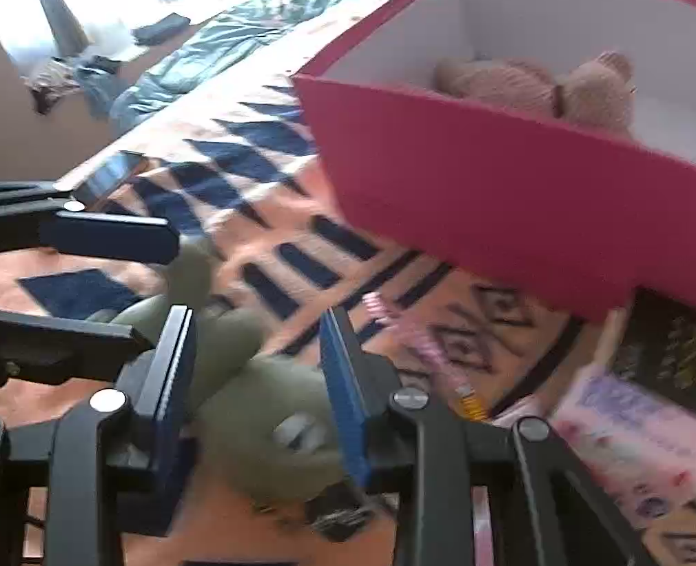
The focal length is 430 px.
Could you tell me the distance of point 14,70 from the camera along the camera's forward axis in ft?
4.282

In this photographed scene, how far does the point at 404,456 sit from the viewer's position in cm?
8.1

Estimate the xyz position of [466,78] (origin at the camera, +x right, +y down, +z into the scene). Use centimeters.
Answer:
(9.2, -14.1, 27.3)

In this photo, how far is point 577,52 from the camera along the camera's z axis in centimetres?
28.8

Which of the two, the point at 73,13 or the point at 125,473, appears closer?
the point at 125,473

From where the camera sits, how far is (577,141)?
0.421ft

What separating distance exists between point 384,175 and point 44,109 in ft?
6.726

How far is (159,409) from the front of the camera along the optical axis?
79 mm

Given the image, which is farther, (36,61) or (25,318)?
(36,61)

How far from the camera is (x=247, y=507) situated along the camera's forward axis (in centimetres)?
17.3

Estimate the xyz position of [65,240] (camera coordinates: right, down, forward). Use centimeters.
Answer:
(-11.0, -1.4, 14.0)

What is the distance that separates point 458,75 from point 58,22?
2.292m

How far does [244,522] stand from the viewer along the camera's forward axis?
0.551 ft

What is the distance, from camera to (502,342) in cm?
20.1

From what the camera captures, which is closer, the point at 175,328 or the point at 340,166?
the point at 175,328

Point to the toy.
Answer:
[272, 402]

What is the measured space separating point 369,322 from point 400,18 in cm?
20.7

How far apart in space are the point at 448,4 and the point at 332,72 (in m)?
0.171
